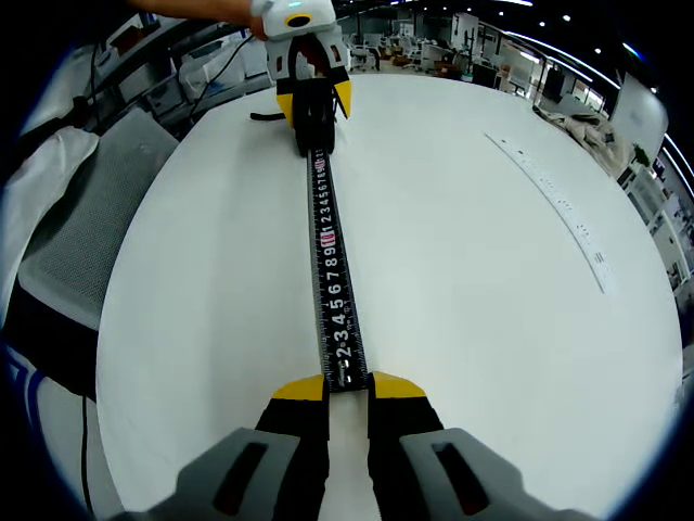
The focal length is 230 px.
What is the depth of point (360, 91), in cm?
38.7
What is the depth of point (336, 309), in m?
0.13
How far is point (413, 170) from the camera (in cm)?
22.2
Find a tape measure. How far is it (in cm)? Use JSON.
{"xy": [345, 371], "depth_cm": 11.4}
